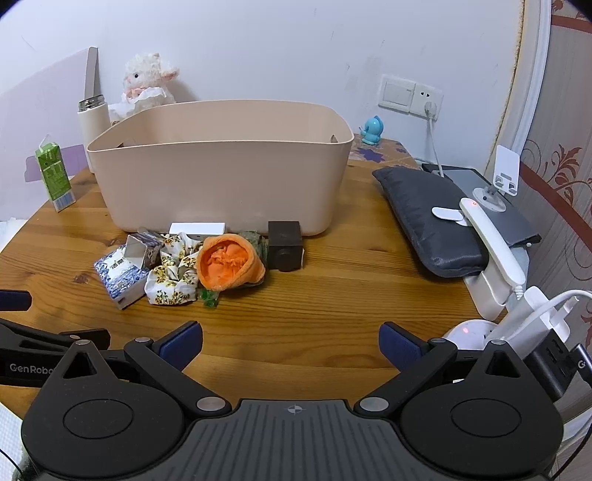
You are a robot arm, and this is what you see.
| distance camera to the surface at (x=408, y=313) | 0.25 metres |
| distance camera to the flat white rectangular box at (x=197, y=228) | 0.27 metres |
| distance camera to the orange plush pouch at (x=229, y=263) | 0.23 metres |
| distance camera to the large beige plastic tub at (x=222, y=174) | 0.24 metres |
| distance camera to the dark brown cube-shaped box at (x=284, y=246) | 0.26 metres |
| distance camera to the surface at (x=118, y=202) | 0.26 metres |
